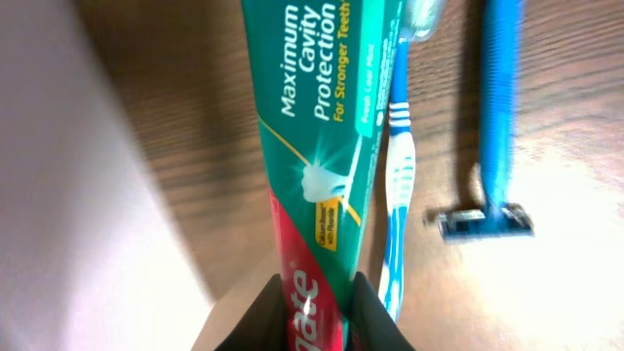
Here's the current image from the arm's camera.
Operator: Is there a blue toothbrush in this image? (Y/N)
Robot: Y
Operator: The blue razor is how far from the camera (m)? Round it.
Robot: 0.13 m
